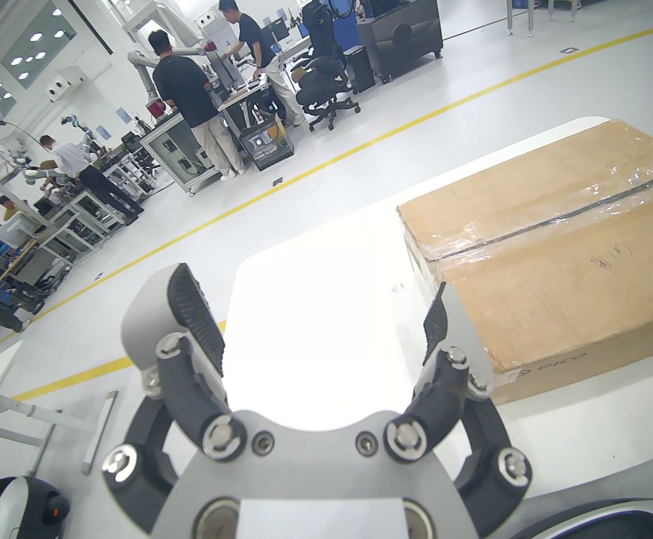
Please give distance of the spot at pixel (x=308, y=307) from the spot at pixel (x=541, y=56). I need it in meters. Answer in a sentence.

The segment joining the spot at pixel (x=308, y=307) and the spot at pixel (x=541, y=56) has a length of 3.166 meters.

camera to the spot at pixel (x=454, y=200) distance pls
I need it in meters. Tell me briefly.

The spot at pixel (x=454, y=200) sits 0.312 meters from the camera.

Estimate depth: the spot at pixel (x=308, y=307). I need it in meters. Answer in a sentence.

The spot at pixel (x=308, y=307) appears at a camera distance of 0.523 meters.

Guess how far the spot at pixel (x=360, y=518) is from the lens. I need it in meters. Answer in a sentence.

The camera is separated from the spot at pixel (x=360, y=518) by 0.046 meters.

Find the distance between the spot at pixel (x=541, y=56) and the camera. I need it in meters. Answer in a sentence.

The camera is separated from the spot at pixel (x=541, y=56) by 1.914 meters.

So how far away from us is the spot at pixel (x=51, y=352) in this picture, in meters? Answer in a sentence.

Measured from the camera, the spot at pixel (x=51, y=352) is 2.337 meters away.

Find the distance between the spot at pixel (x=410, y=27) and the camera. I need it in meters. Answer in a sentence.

The estimated depth of the spot at pixel (x=410, y=27) from the camera is 2.478 meters.

